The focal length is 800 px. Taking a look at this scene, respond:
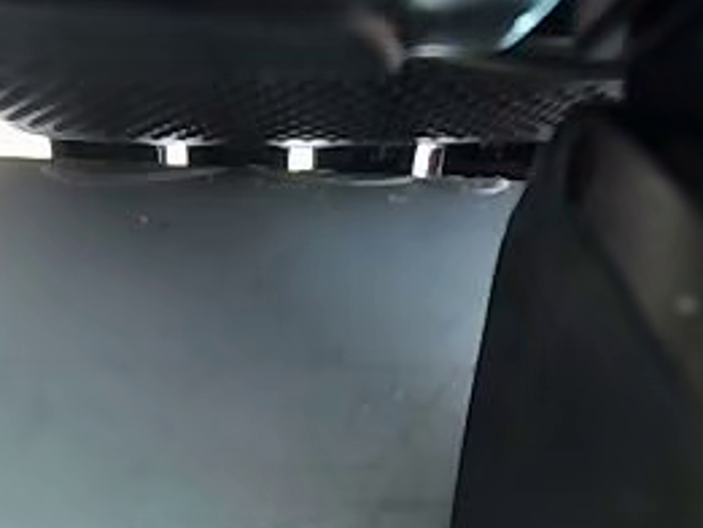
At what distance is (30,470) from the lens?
0.220 ft

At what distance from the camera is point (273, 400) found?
0.231 ft

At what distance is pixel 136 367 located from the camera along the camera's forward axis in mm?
69

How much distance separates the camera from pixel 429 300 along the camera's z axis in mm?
75

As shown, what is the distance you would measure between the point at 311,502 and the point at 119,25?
4.2 centimetres

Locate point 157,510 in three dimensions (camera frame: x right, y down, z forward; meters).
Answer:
(-0.017, 0.022, 0.068)

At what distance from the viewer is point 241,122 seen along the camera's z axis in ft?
0.242

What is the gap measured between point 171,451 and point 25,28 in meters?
0.036

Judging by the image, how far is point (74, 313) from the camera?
7.0 centimetres

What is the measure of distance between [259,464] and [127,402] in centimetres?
1.3

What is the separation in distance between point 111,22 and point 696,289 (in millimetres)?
41

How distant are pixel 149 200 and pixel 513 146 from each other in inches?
1.40

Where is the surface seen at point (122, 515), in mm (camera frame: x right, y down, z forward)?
(-20, 22, 68)

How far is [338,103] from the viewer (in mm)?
69

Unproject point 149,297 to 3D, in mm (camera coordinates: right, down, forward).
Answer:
(-18, 3, 71)

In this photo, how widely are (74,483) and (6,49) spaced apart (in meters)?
0.036

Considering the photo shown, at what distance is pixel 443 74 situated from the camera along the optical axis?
0.064m

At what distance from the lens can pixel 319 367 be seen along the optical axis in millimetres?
72
